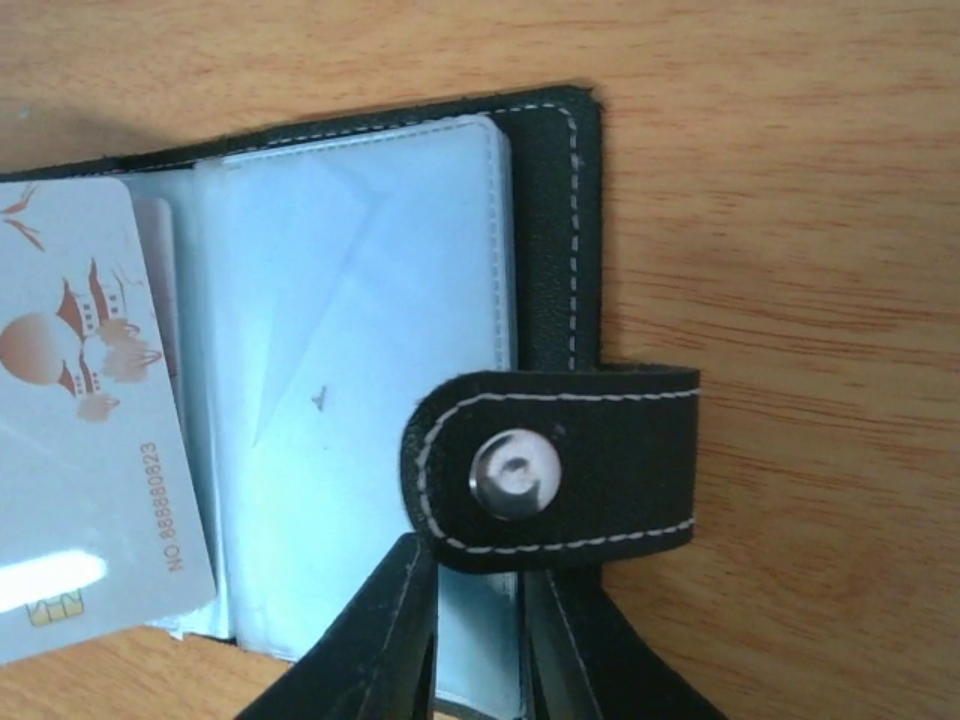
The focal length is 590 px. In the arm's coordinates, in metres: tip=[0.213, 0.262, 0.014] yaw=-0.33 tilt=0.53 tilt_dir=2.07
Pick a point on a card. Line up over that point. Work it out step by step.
Card: pixel (101, 536)
Going straight down, the gripper lands at: (479, 564)
Gap right in the picture: about -0.074 m
Gap up in the picture: about -0.003 m
Picture right, in the arm's axes = (cos(yaw), sin(yaw)) = (cos(-0.33), sin(-0.33)) = (0.946, -0.324)
Picture up, in the arm's axes = (-sin(yaw), cos(yaw)) = (0.324, 0.946)
Move = gap right * picture right + gap up * picture up = -0.074 * (0.946, -0.324) + (-0.003) * (0.324, 0.946) = (-0.071, 0.021) m
Goal = tip + move = (0.213, 0.262) + (-0.071, 0.021) = (0.142, 0.283) m
Length of the move = sqrt((-0.071)^2 + 0.021^2) = 0.074 m
Lined up already (within 0.02 m)? 0.074 >= 0.02, so no
